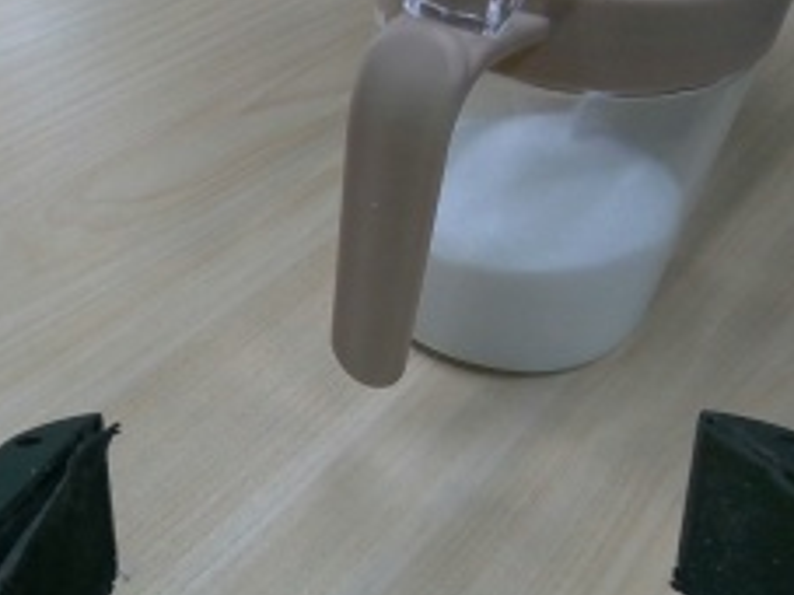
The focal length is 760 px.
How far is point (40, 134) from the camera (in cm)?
25.6
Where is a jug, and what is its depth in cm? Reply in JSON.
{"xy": [610, 61], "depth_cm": 12.6}
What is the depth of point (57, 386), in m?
0.186
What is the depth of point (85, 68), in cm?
28.7
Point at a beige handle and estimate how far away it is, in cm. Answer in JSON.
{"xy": [428, 57], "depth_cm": 11.5}
